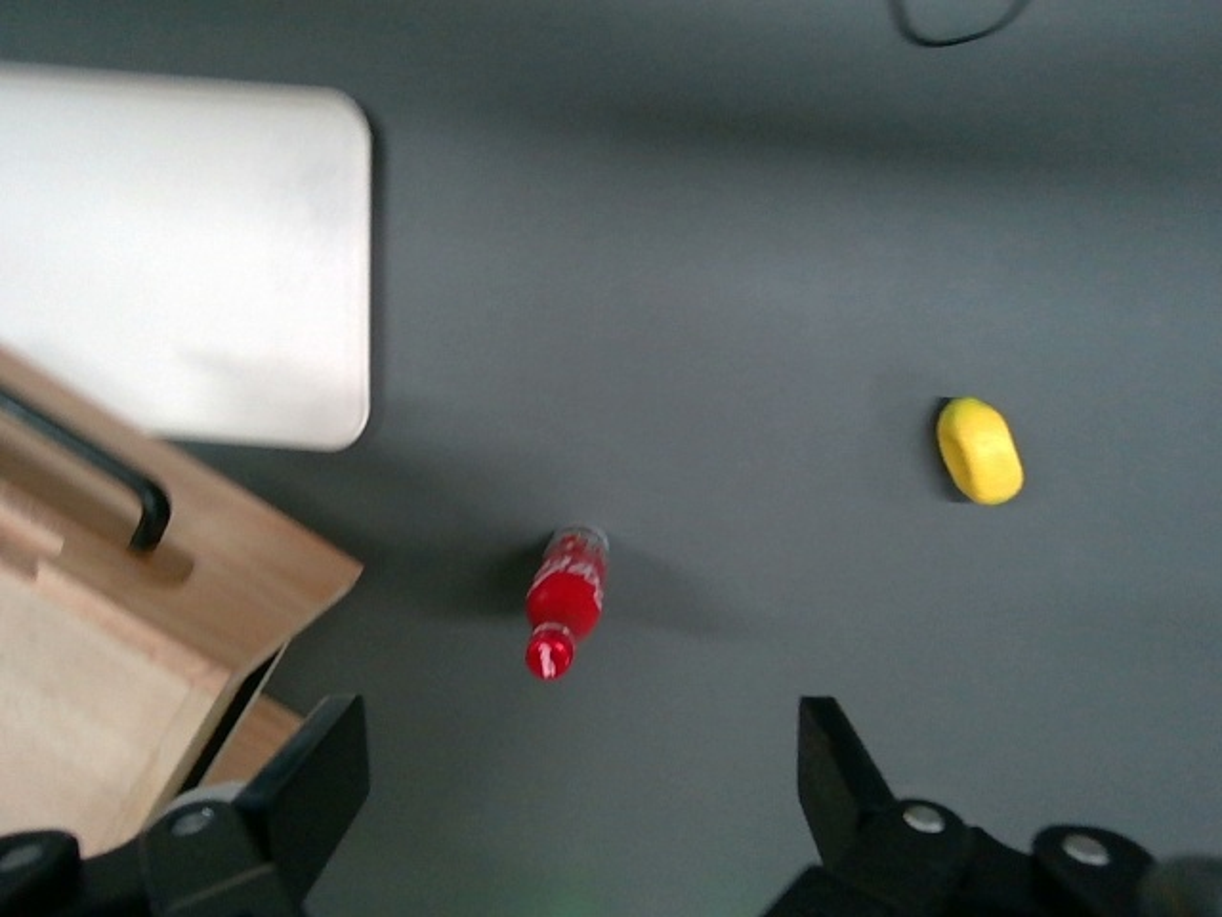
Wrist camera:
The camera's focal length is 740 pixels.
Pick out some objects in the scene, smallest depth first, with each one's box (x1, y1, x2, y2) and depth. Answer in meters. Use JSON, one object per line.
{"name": "wooden drawer box", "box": [0, 350, 359, 854], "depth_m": 0.357}
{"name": "red soda bottle", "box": [525, 527, 609, 680], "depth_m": 0.491}
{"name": "yellow lemon", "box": [936, 397, 1023, 504], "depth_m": 0.549}

